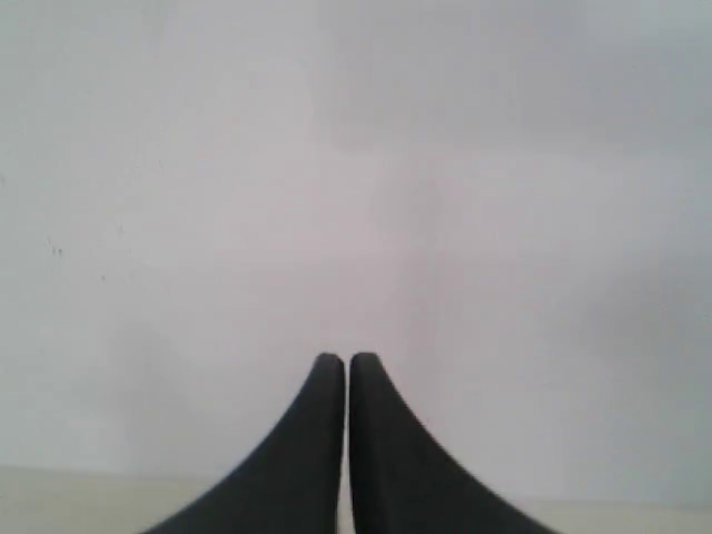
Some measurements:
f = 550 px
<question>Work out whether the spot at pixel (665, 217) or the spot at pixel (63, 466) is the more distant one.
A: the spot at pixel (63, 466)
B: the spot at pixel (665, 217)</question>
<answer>A: the spot at pixel (63, 466)</answer>
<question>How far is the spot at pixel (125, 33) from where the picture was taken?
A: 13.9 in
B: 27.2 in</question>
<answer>B: 27.2 in</answer>
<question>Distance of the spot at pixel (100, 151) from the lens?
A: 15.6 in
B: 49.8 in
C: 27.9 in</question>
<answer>C: 27.9 in</answer>
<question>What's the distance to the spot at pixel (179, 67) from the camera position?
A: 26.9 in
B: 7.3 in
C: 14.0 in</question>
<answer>A: 26.9 in</answer>
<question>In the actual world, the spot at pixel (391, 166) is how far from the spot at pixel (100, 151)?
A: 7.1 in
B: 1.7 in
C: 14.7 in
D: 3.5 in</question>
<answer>C: 14.7 in</answer>
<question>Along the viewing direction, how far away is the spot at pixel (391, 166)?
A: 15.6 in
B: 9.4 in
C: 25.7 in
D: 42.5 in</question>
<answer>C: 25.7 in</answer>
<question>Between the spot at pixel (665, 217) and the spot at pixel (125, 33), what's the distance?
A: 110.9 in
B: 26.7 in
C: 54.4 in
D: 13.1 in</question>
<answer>B: 26.7 in</answer>
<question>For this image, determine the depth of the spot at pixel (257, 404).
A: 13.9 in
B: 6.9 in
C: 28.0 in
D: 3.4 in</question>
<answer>C: 28.0 in</answer>
